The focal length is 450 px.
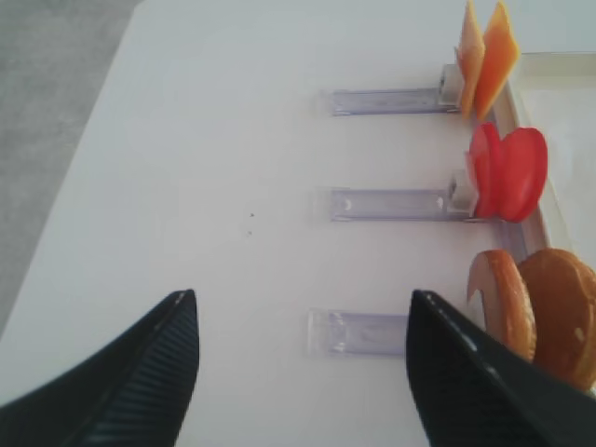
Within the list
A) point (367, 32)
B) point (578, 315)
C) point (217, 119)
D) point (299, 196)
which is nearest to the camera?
point (578, 315)

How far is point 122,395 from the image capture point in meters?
0.07

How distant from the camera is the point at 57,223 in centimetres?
47.0

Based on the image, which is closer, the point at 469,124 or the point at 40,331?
the point at 40,331

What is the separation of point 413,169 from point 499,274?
185mm

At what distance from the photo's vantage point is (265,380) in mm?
368

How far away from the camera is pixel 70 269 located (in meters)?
0.44

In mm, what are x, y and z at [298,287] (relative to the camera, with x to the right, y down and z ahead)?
(-1, 75, 406)

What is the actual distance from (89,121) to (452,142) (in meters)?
0.41

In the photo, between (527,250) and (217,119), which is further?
(217,119)

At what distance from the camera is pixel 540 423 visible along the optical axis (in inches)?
2.47

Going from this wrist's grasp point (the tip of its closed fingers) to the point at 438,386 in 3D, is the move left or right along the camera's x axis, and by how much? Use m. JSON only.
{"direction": "right", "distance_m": 0.028}

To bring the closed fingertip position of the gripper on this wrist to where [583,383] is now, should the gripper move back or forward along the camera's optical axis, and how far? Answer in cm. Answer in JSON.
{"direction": "forward", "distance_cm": 16.1}

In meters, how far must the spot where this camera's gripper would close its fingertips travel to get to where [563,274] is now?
0.25

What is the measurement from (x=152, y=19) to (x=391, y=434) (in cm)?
59.1

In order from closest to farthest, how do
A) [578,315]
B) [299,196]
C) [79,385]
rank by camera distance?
[79,385] < [578,315] < [299,196]

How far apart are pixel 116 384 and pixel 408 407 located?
32.0 cm

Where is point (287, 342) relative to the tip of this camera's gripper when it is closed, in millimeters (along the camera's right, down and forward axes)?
(-11, 88, 260)

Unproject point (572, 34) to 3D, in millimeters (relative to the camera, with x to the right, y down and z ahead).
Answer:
(321, -198, 542)

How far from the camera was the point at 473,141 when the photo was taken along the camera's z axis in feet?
1.34

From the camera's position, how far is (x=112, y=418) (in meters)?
0.07

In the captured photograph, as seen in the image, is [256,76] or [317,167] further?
[256,76]

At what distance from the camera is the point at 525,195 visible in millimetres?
363

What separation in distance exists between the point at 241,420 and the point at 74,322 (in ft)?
0.58

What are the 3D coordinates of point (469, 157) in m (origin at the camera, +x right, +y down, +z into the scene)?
(0.149, -0.040, 0.401)

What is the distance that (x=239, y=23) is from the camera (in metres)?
0.62

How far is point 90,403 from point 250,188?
0.40m
